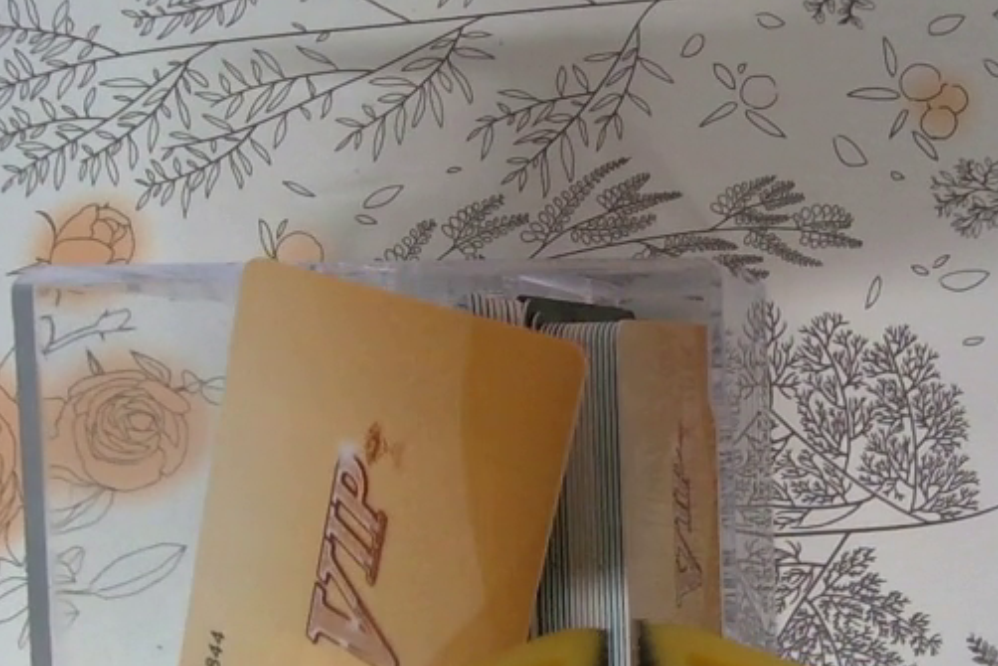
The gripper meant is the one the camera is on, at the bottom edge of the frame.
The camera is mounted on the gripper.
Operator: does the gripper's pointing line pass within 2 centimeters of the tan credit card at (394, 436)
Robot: no
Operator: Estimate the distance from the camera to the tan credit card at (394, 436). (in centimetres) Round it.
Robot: 10 centimeters from the camera.
